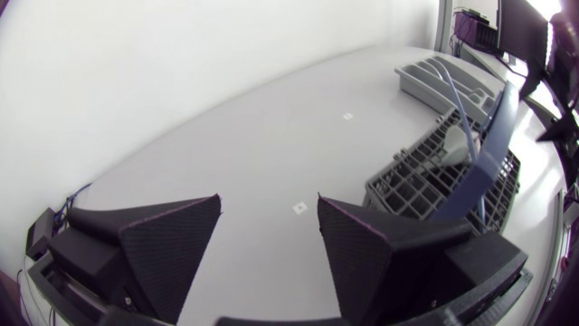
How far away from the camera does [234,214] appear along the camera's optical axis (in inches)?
11.85

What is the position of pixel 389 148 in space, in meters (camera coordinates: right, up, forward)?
(0.199, -0.002, 0.341)

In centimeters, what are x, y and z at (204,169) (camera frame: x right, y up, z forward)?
(-14.7, -4.3, 37.7)

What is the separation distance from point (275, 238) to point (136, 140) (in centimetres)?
45.2

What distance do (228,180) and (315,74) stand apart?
1.337ft

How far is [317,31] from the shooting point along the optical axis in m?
0.576

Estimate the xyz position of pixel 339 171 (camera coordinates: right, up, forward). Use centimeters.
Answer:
(9.6, -3.9, 32.7)

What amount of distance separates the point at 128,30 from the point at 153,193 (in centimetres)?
36.5

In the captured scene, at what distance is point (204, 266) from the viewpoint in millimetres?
243

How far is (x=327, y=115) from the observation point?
1.421 ft

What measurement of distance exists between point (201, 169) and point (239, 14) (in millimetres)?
385

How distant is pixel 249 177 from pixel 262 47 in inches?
14.64

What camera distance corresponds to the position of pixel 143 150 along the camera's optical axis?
45.8 cm

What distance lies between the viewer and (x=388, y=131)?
14.62 inches

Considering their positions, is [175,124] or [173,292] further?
[175,124]

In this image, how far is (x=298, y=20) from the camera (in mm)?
522

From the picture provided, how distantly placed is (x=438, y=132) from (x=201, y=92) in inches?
20.49

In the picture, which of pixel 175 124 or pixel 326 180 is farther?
pixel 175 124

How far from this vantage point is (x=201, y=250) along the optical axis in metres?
0.082

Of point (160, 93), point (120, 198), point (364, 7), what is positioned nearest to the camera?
point (120, 198)

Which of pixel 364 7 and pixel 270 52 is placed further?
pixel 364 7

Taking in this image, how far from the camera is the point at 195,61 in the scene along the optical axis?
0.446m

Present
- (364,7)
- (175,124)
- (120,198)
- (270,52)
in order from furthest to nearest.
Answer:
(364,7), (270,52), (175,124), (120,198)
